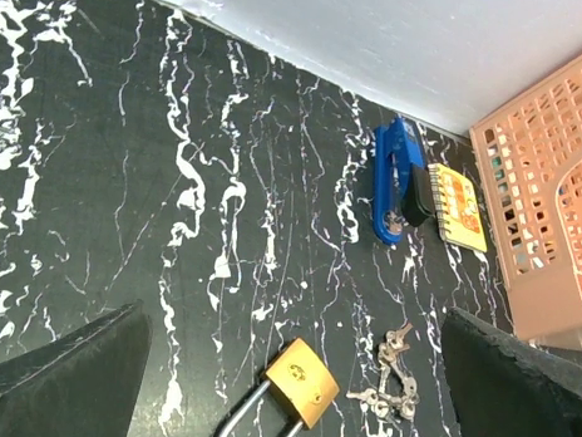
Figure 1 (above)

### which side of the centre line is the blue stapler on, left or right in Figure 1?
Right.

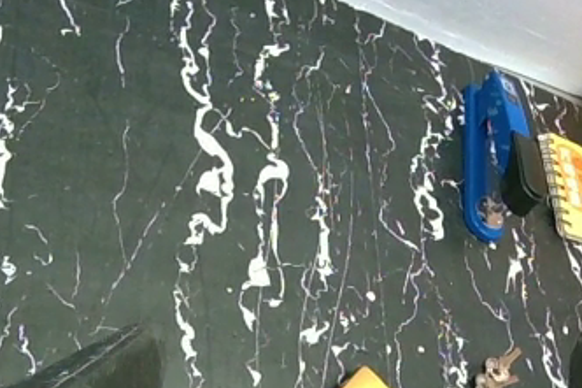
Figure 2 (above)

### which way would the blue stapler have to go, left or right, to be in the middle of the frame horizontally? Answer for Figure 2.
Left.

